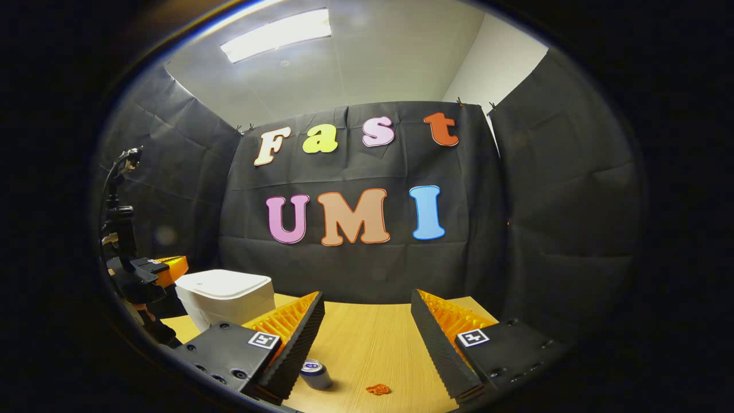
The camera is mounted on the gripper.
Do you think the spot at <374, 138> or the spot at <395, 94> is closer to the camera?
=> spot at <374, 138>
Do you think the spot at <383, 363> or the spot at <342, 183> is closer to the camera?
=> spot at <383, 363>
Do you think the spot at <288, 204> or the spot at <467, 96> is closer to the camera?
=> spot at <288, 204>
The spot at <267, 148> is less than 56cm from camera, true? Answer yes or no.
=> No.
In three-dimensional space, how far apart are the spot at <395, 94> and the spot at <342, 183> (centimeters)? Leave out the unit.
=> 199.5
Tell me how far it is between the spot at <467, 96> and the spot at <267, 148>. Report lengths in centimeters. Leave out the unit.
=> 192.8
